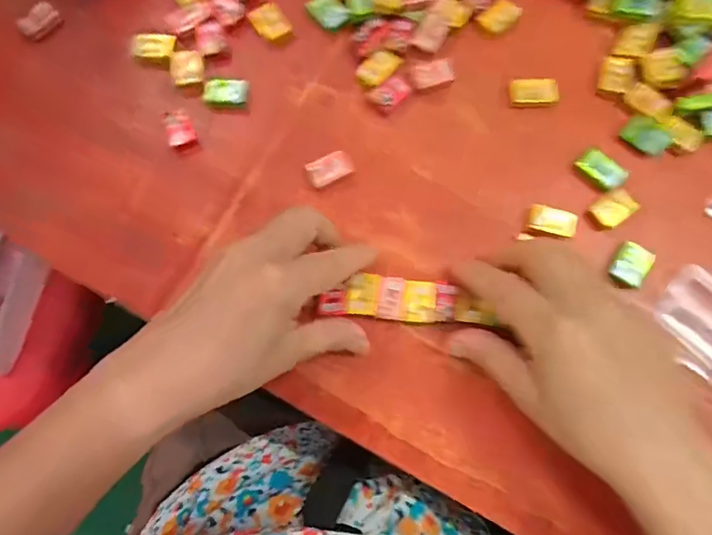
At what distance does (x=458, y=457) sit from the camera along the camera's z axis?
0.915 feet

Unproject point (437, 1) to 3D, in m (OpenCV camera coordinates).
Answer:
(0.055, -0.178, 0.319)

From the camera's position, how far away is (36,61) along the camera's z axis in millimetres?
320

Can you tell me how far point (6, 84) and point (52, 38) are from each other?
0.044 m

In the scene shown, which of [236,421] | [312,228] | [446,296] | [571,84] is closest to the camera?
[312,228]

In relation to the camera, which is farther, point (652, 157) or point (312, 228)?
point (652, 157)

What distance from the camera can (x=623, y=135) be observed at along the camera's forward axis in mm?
310

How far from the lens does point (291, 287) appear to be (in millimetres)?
235

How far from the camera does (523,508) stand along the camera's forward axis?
0.896 ft

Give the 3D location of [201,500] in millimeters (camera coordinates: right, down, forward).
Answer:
(-109, 163, 331)

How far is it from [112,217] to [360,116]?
0.177 m

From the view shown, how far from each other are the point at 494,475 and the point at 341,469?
3.83 inches

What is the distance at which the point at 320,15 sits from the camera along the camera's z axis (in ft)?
1.050

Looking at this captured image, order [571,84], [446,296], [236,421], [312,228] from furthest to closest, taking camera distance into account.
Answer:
1. [236,421]
2. [571,84]
3. [446,296]
4. [312,228]

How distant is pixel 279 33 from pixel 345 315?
7.71 inches

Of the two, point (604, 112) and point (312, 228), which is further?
point (604, 112)

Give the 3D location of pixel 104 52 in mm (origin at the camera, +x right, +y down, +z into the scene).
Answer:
(-173, -147, 323)

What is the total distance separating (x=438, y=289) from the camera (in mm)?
289

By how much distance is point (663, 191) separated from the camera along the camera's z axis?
12.06 inches

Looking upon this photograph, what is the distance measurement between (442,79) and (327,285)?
0.168 metres

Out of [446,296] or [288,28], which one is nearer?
[446,296]

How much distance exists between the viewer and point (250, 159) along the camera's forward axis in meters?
0.313

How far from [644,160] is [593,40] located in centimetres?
8.8
